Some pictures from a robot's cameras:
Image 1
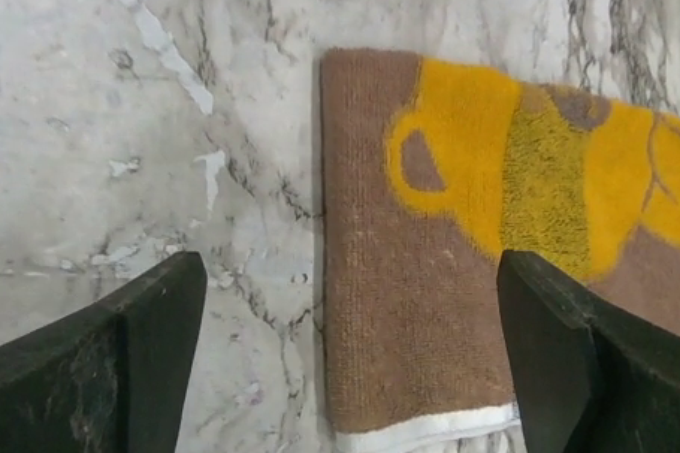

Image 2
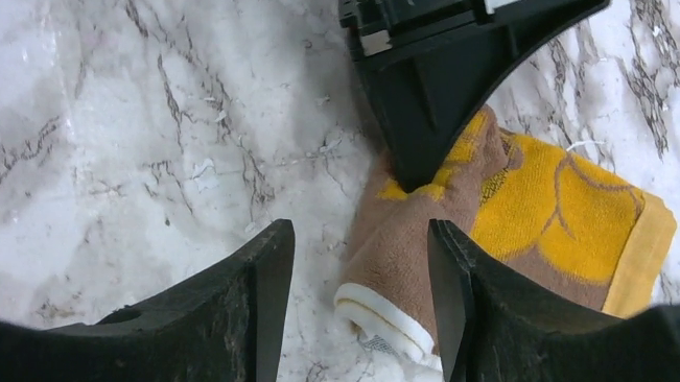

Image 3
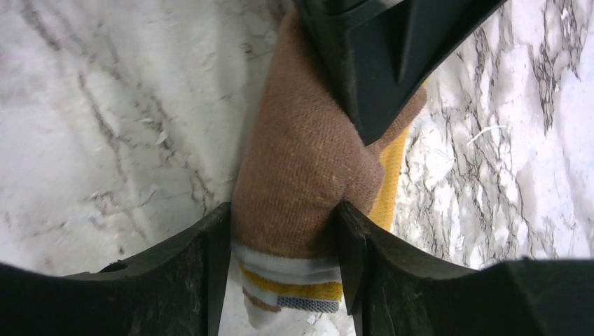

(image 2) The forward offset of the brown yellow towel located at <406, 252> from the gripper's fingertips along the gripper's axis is 0.5 inches.
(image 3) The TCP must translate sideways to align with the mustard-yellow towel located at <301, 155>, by 0.3 inches to the right.
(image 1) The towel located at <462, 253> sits 3.4 inches from the gripper's fingertips.
